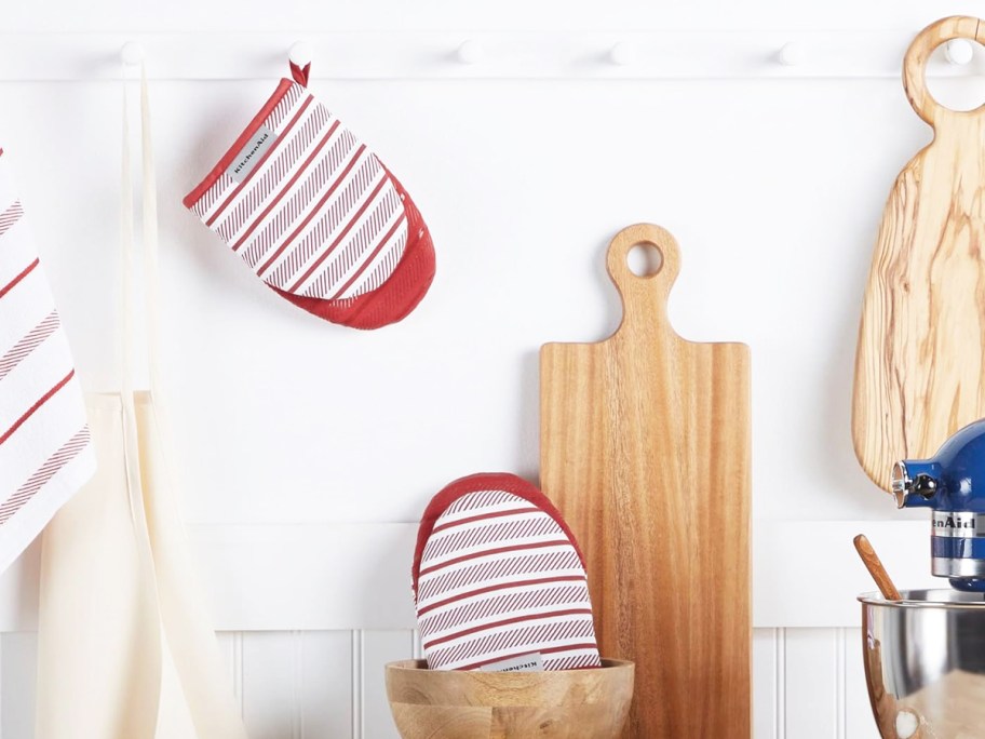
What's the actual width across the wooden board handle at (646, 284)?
0.06 m
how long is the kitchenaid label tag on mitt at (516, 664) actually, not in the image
0.05 m
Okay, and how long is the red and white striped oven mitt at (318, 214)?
0.20 m
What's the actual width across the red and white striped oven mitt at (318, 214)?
0.14 m
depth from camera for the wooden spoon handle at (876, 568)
1.21 m
